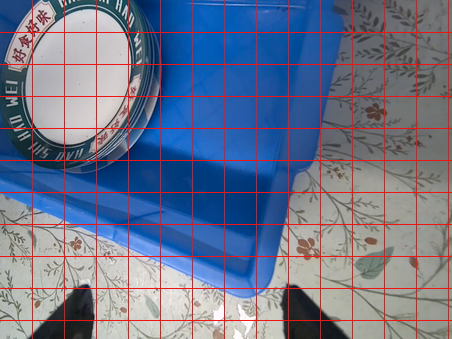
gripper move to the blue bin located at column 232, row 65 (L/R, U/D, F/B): 4.7 cm right, then 4.8 cm up, then 20.9 cm forward
